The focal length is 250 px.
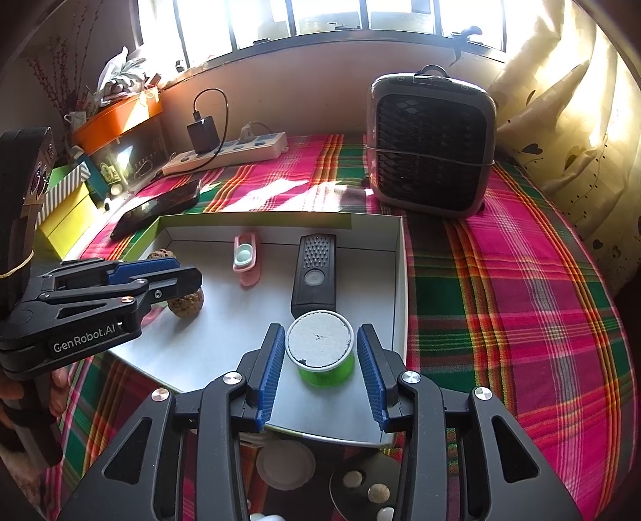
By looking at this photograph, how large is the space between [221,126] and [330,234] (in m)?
0.484

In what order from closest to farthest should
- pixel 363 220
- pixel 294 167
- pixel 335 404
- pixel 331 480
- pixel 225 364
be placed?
pixel 331 480 < pixel 335 404 < pixel 225 364 < pixel 363 220 < pixel 294 167

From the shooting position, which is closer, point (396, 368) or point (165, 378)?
point (396, 368)

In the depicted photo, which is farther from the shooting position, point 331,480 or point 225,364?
point 225,364

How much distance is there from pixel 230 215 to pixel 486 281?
0.219 meters

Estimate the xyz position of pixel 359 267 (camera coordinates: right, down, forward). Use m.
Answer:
(0.030, -0.001, 0.184)

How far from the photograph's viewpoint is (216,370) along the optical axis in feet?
0.459

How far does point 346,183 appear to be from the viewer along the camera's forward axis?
278mm

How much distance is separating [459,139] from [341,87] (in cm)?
33.5

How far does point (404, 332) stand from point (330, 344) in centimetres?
3.5

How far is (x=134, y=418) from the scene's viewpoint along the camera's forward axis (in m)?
0.050

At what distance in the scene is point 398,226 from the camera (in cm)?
17.1

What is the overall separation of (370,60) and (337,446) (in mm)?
524

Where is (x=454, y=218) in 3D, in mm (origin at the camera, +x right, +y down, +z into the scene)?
(129, -48, 206)

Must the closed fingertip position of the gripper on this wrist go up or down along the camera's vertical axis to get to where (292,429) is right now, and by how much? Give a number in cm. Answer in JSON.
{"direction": "down", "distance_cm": 5.0}

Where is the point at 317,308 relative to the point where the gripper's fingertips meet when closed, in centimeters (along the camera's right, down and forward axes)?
(-0.2, -1.4, 1.1)

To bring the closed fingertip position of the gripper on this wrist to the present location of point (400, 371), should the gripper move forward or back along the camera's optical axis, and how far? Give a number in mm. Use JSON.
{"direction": "back", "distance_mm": 47}

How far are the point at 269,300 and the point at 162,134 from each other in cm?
61.4

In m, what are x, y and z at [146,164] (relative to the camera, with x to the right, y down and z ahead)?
(-0.430, -0.260, 0.463)

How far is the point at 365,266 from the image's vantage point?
18.3cm

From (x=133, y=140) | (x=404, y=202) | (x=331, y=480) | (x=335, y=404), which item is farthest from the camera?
(x=133, y=140)

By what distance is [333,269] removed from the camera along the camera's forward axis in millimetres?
158

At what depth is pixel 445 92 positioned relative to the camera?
0.135m

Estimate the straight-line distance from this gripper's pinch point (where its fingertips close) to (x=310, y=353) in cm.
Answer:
2.0

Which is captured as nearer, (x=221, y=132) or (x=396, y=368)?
(x=396, y=368)

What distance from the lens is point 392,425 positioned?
65 mm

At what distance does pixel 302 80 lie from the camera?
14.93 inches
